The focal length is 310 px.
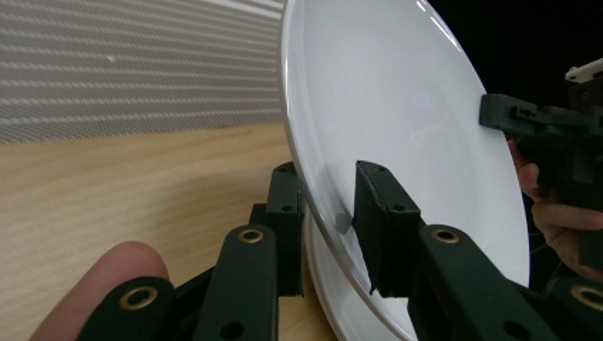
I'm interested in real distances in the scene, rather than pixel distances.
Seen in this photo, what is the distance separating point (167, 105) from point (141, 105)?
1.7cm

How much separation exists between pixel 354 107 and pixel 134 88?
154 millimetres

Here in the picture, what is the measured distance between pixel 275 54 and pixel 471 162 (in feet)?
0.749

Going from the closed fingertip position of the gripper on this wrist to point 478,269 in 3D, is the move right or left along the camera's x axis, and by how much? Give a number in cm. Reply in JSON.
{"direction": "right", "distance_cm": 2.5}

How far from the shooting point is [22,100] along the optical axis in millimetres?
163

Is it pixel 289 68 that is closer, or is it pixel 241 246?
pixel 241 246

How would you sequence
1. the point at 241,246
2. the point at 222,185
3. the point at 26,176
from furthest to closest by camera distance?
1. the point at 222,185
2. the point at 26,176
3. the point at 241,246

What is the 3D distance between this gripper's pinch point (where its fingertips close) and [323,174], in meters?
0.011

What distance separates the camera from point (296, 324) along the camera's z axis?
0.192 metres

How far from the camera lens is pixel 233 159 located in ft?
0.751

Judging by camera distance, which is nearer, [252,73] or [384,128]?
[384,128]

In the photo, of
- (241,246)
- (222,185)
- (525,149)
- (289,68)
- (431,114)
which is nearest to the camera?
(241,246)

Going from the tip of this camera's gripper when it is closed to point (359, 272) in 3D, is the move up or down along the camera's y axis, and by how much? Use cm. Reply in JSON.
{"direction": "down", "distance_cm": 2.4}

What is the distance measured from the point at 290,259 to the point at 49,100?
0.178m

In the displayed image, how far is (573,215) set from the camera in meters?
0.241

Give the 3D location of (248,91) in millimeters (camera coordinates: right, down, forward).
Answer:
(-48, -71, 277)

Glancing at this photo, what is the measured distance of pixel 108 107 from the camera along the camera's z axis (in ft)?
0.626

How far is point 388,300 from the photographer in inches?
4.29

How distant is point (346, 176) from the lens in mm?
124

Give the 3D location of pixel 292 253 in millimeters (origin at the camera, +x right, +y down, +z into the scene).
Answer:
(-2, 21, 78)

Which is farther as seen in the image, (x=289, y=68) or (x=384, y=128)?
(x=384, y=128)

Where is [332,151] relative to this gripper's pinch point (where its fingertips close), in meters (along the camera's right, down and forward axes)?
(0.002, -0.015, 0.006)

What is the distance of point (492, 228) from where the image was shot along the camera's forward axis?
7.50 inches

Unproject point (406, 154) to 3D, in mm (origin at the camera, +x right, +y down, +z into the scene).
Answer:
(57, -9, 168)

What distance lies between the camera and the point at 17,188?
144mm

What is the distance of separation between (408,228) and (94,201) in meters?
0.159

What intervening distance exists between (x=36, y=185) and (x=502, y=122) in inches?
11.20
